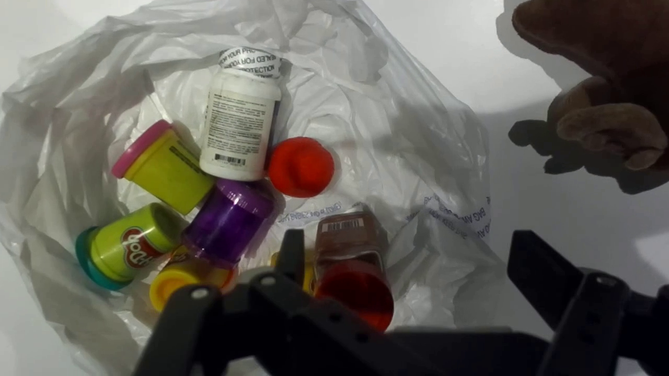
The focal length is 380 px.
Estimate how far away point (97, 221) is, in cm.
28.3
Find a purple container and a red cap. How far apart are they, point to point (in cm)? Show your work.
Purple container: pixel (235, 210), depth ≈ 25.2 cm
Red cap: pixel (352, 282), depth ≈ 20.0 cm
Gap across the image ≈ 8.2 cm
Depth gap = 25.2 − 20.0 = 5.2 cm
Straight-line distance = √(gap across the image² + depth gap²) = √(8.2² + 5.2²) = 9.7 cm
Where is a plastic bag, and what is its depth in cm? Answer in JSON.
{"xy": [124, 79], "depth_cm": 24.8}
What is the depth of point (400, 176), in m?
0.274
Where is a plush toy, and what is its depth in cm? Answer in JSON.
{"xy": [607, 33], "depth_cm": 23.4}
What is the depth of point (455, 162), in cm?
23.8
